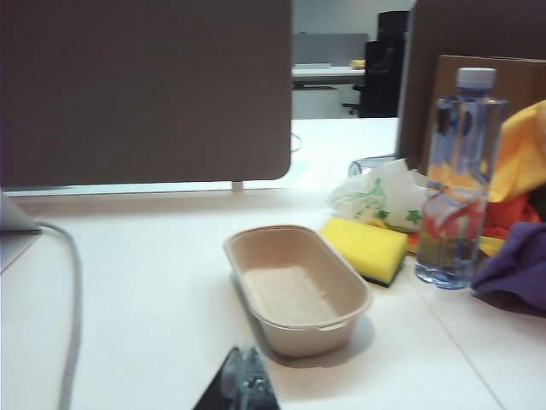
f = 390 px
Using depth, how far is pixel [283, 319] from pixel [346, 139]? Reply in plain English.
Estimated: 823 mm.
Find the depth of pixel [346, 139]. Reply in plain English.
Depth: 1124 mm.
For this photo, is pixel [283, 319] or pixel [165, 102] closer to the camera? Reply in plain English.
Pixel [283, 319] is nearer the lens.
What depth does the camera see pixel [460, 111] at? Reply in plain English.
It's about 372 mm away.
farther from camera: pixel [417, 98] or pixel [341, 312]? Reply in plain English.
Pixel [417, 98] lies farther out.
For this image, determine the depth of pixel [25, 55]. Reply in plain English.
Around 596 mm.
Calculate the distance from pixel [165, 102] to pixel [417, 98]. Reply in plain English.
Straight line: 431 mm.
